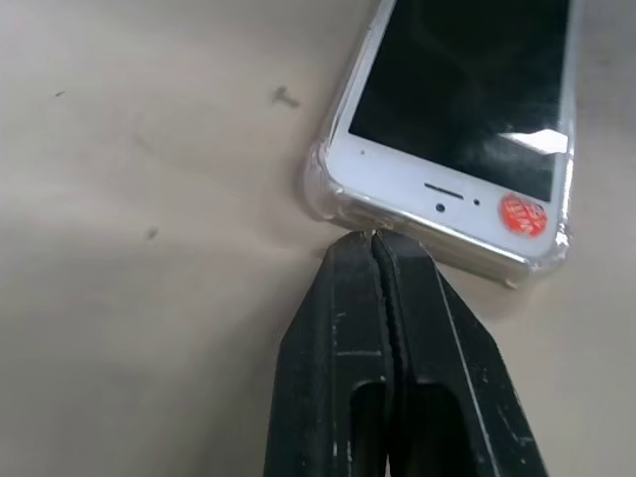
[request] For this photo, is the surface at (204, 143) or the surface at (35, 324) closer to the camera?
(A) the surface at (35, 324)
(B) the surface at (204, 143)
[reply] A
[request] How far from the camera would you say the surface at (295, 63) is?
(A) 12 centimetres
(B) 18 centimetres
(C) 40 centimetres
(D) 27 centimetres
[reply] A
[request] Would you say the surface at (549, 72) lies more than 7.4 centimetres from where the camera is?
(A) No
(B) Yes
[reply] B
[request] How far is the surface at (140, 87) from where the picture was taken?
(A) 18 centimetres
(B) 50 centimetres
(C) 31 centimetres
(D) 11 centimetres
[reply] D
